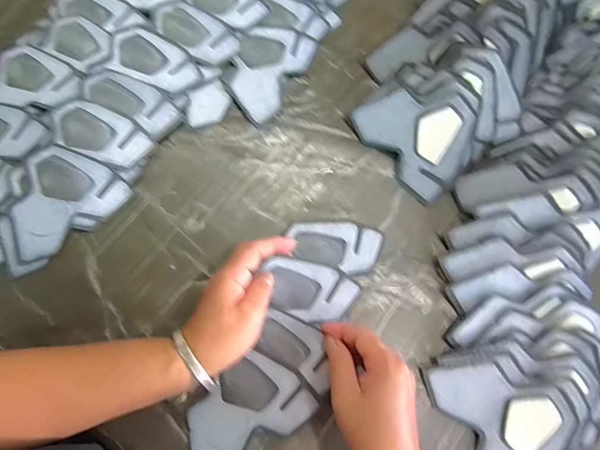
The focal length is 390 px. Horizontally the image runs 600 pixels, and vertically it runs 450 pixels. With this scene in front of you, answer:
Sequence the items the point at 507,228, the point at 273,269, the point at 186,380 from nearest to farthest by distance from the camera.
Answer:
1. the point at 186,380
2. the point at 273,269
3. the point at 507,228

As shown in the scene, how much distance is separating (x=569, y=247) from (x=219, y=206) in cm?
34.0

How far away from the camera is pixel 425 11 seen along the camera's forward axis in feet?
1.547

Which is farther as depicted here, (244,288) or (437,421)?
(437,421)

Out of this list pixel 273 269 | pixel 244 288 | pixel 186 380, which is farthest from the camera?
pixel 273 269

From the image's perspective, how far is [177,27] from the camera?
44.9 cm

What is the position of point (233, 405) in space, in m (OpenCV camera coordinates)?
(-0.063, 0.169, 0.363)

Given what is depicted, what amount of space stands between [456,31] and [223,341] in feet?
1.265

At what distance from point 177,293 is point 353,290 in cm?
17.5

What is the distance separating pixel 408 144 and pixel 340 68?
0.419 feet

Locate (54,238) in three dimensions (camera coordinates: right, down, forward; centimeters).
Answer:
(-24.9, 1.4, 37.7)

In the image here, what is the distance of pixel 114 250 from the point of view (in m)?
0.393

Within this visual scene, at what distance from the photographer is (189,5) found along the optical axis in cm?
46.0

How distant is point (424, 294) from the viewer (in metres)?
0.419

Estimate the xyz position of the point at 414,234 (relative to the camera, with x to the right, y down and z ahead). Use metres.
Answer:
(0.119, 0.010, 0.430)

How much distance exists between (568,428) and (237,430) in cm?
28.8

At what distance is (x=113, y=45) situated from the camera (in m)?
0.428

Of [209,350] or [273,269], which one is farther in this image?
[273,269]

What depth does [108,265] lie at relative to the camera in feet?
1.273

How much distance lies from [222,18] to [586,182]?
1.364ft

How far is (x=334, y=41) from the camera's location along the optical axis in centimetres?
48.5

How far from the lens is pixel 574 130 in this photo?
1.370ft

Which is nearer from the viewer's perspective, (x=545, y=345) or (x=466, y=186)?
(x=545, y=345)
